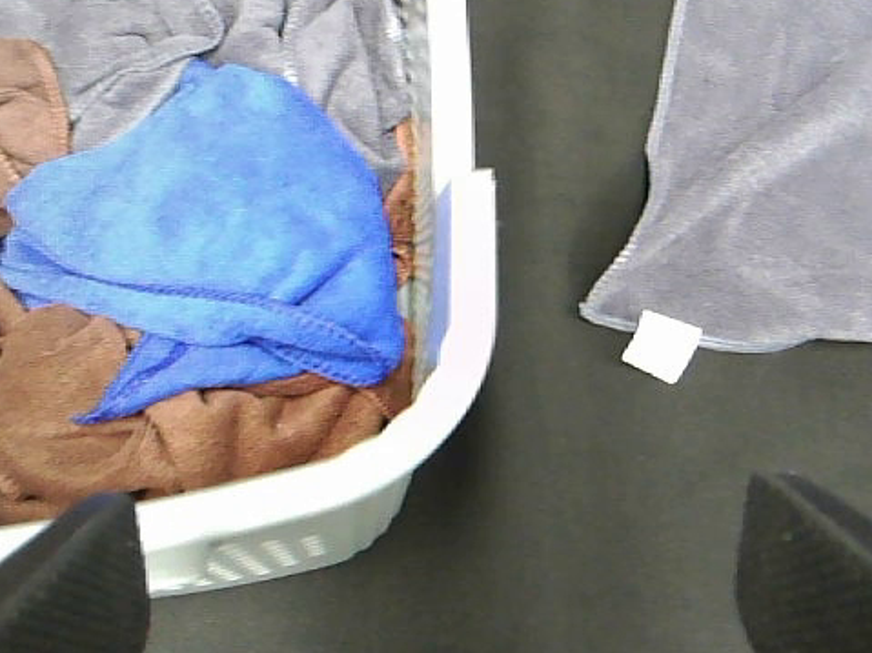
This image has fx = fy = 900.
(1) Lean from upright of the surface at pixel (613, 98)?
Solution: around 90°
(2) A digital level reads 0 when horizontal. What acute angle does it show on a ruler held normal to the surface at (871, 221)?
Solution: around 89°
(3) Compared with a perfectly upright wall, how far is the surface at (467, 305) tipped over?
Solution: around 85°
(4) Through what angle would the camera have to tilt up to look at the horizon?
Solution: around 68°
